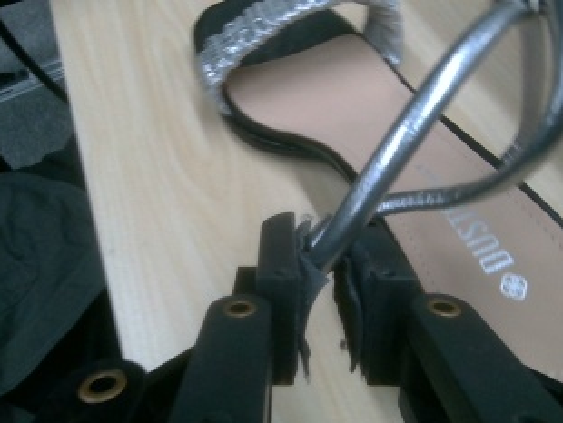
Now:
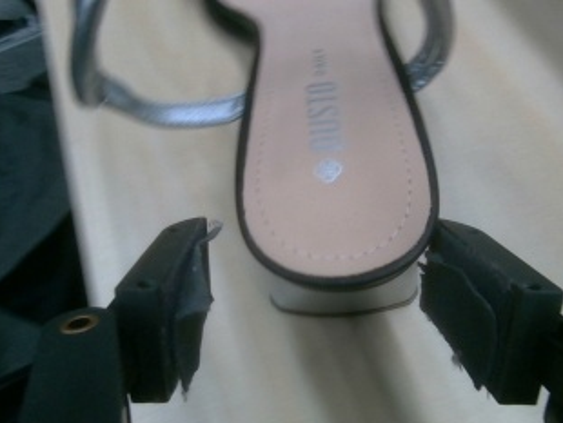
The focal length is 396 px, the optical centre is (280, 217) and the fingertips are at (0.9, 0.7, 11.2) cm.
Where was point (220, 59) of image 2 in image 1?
[254, 170]
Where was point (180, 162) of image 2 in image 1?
[214, 265]
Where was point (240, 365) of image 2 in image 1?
out of view
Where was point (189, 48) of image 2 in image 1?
[222, 157]
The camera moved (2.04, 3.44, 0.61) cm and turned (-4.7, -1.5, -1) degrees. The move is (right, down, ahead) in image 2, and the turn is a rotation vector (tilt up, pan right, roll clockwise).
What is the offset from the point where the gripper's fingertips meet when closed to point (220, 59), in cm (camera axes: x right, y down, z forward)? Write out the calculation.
Match in image 1: (254, 170)
Lens distortion: small
Corrected for the turn = (254, 170) rotated by (4.7, 1.5, 1) degrees = (265, 136)
Disparity in y = 136 − 59 = 77 px
Pixels from centre = 136 − 217 = -81 px
Depth = (focal length × move down − pixels from centre × move ahead) / disparity = (396 × 3.44 − (-81) × 0.61) / 77 = (1362.24 − (-49.41)) / 77 = 1411.65 / 77 = 18.3 cm
Right of the camera = (x − centre x) × depth / focal length = (220 − 280) × 18.3 / 396 = -2.8 cm
Down from the camera = (y − centre y) × depth / focal length = (59 − 217) × 18.3 / 396 = -7.3 cm
From the fingertips = (right, down, depth) − fingertips = (-2.8, -7.3, 18.3) − (0.9, 0.7, 11.2) = (-3.7, -8.0, 7.1) cm
Between the fingers? no
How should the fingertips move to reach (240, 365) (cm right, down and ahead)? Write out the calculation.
Match in image 1: out of view, so can't triangulate
Depth by eye ≈ 14.1 cm
Right of the camera = (x − centre x) × depth / focal length = (240 − 280) × 14.1 / 396 = -1.4 cm
Down from the camera = (y − centre y) × depth / focal length = (365 − 217) × 14.1 / 396 = 5.3 cm
From the fingertips = (right, down, depth) − fingertips = (-1.4, 5.3, 14.1) − (0.9, 0.7, 11.2) = (-2.3, 4.6, 2.9) cm
Between the fingers? no
